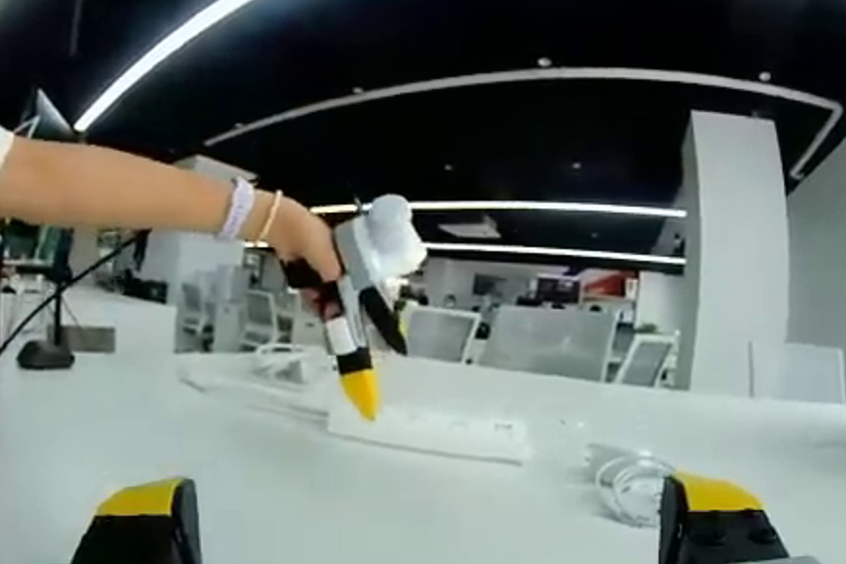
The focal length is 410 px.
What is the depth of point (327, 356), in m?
0.76
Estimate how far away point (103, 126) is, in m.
3.50
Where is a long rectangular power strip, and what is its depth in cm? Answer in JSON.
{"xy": [416, 429], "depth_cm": 39.2}
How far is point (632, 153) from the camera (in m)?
3.47
